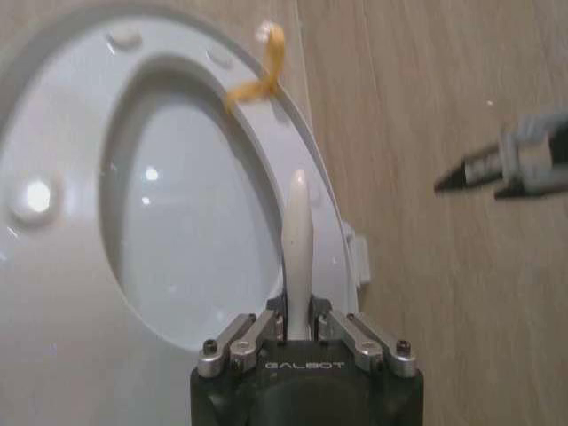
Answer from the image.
Estimate the depth separation of the spot at pixel <453, 342> relative to the lid located at <186, 256>. Answer in meters. The spot at pixel <453, 342> is 0.192m farther back.
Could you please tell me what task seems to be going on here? A robot seems to be working at a toilet, perhaps to clean it or remove something from the seat, though the exact task isn't clear.
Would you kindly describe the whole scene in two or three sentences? A glossy white toilet seat and lid fill the left side of the view, with a bent yellow strip with a whitish end near the top edge of the seat. A dark gripper marked "GALBOT" is at the bottom with a long white piece pointing up from it, and another gripper with dark tips reaches in from the right. Behind them is a light brown surface with a wood-like grain.
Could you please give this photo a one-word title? Toilet
